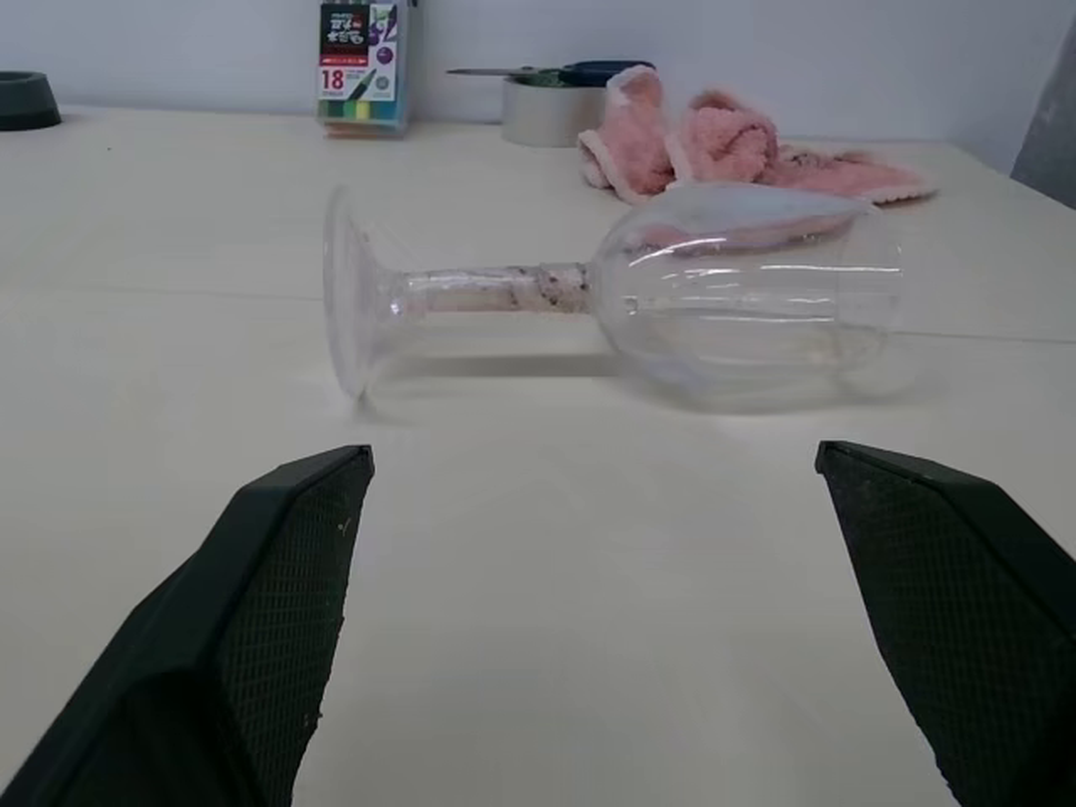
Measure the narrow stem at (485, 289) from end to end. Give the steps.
Actual size: about 6.0 cm
Edge pixels: (409, 289), (587, 289)
Apparent size = 587 - 409 = 178 px
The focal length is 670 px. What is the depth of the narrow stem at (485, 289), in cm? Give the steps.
Distance = focal length * actual size / apparent size = 670 * 6.0 / 178 = 22.6 cm
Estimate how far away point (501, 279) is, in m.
0.225
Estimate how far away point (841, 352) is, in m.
0.233
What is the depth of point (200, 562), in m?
0.065
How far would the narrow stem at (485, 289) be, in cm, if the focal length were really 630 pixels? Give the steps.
Distance = focal length * actual size / apparent size = 630 * 6.0 / 178 = 21.2 cm
